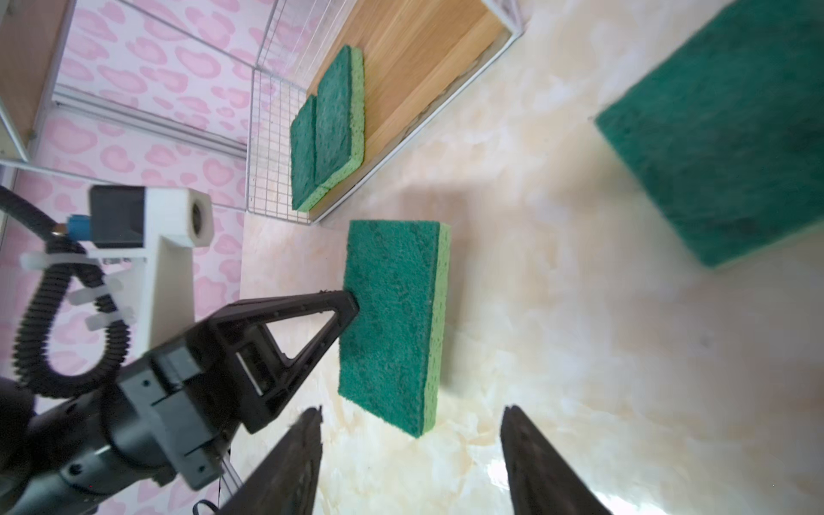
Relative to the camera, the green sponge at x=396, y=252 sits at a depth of 6.7 inches.
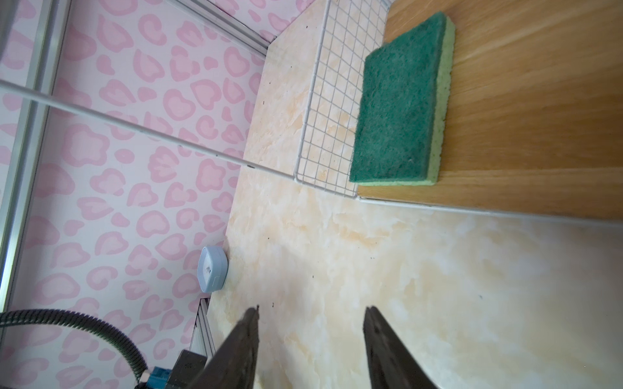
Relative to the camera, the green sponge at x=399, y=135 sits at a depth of 6.5 inches.
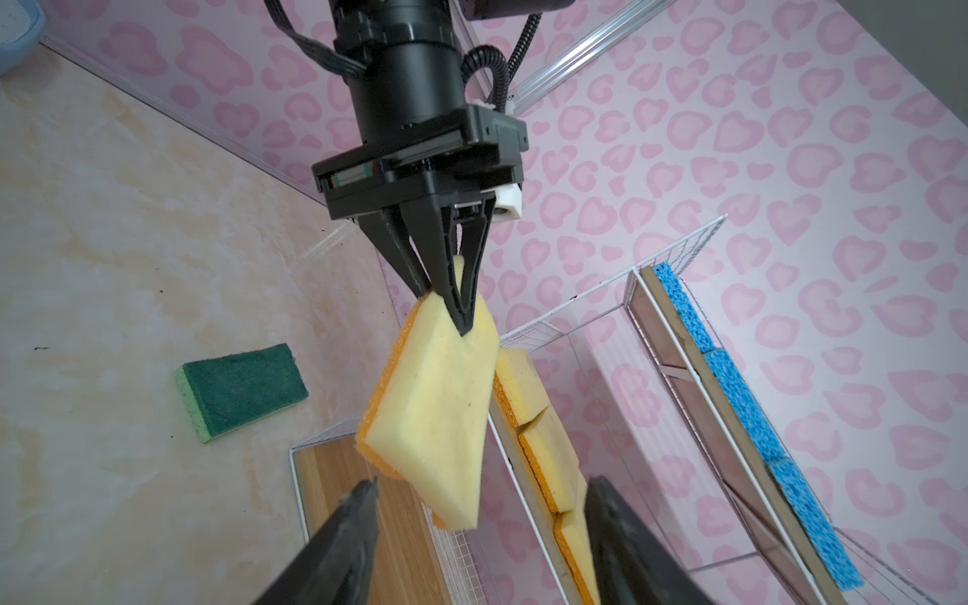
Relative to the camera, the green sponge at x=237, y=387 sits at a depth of 13.6 inches.
